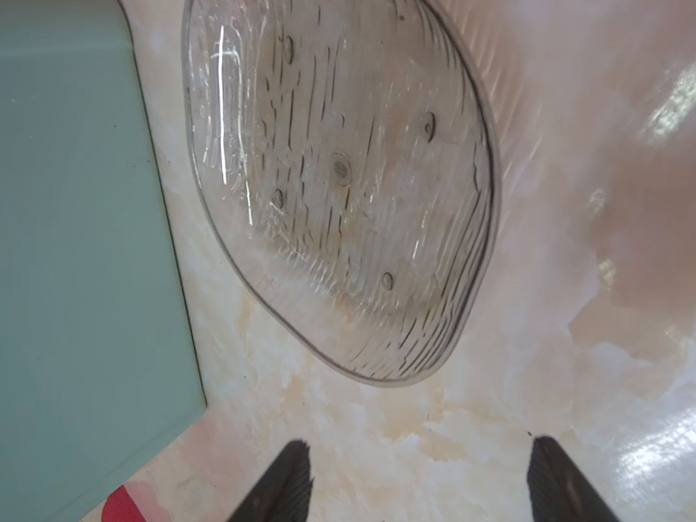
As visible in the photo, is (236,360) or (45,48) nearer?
(45,48)

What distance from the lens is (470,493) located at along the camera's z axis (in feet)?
0.604

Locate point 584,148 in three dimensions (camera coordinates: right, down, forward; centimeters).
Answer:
(6.1, -2.7, 9.7)

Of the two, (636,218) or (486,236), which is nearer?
(636,218)

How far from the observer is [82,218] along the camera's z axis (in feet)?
0.829

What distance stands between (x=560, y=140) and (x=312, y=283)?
0.437ft

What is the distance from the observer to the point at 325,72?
14.8 centimetres

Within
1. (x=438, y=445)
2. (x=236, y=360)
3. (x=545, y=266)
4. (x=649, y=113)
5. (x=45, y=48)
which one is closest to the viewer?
(x=649, y=113)

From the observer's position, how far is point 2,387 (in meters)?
0.255

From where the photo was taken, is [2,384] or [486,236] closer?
[486,236]

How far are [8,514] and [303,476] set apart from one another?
0.276 meters

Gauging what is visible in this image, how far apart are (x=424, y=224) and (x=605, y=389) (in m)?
0.075

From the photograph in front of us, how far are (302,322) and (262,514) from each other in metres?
0.152

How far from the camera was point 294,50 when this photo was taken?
0.510 feet

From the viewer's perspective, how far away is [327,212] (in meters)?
0.177

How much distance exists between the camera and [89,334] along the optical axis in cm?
28.1

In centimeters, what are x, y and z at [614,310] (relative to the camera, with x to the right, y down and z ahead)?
(7.6, 1.3, 10.7)

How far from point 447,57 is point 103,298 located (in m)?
0.251

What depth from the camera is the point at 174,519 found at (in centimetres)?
69.8

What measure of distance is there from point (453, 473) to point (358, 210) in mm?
119

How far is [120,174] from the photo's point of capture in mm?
259

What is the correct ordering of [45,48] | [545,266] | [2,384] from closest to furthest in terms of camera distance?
[545,266] → [45,48] → [2,384]

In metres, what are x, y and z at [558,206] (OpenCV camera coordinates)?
(0.060, -0.014, 0.107)
